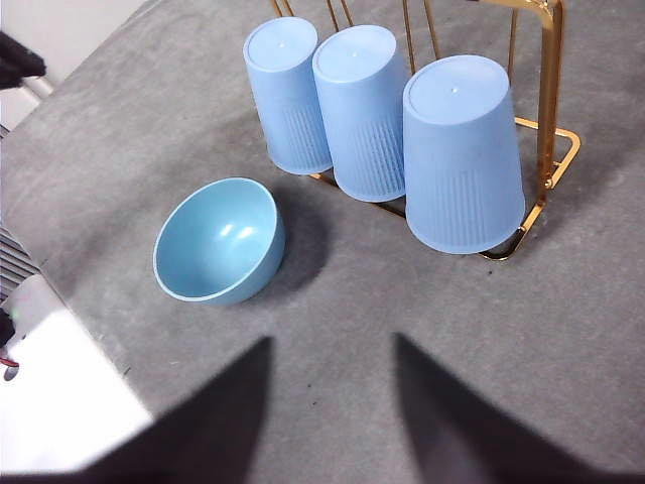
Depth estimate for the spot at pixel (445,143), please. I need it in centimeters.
24.8 centimeters.
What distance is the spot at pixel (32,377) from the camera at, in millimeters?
463 millimeters.
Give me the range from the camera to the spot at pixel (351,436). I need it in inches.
12.7 inches.
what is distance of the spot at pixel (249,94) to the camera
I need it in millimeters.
569 millimeters.
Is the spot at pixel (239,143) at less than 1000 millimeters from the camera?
Yes.
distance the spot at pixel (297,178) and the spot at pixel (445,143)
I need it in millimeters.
239 millimeters.
